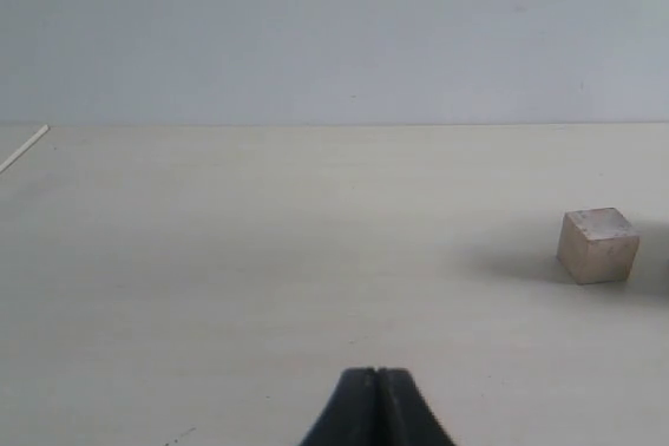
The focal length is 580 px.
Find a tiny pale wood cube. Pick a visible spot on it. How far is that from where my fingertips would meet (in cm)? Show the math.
Where the fingertips would meet: at (383, 411), depth ≈ 12.0 cm
Tiny pale wood cube: at (598, 242), depth ≈ 40.8 cm
Forward = object depth − fingertip depth = 40.8 − 12.0 = 28.8 cm
Right of the fingertips ≈ 15.4 cm
Down from the fingertips ≈ -4.2 cm
Distance = √(forward² + right² + down²) = √(28.8² + 15.4² + (-4.2)²) = 32.9 cm
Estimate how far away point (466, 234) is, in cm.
48.5
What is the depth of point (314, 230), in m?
0.490
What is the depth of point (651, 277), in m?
0.435
